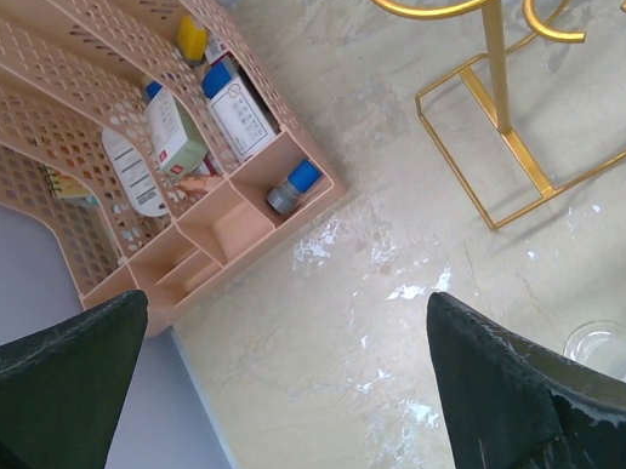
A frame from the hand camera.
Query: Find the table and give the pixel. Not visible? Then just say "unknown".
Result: 331,268
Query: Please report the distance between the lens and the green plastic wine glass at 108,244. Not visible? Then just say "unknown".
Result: unknown
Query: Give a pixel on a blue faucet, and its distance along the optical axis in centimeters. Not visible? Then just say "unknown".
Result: unknown
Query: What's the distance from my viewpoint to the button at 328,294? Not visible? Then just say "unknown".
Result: unknown
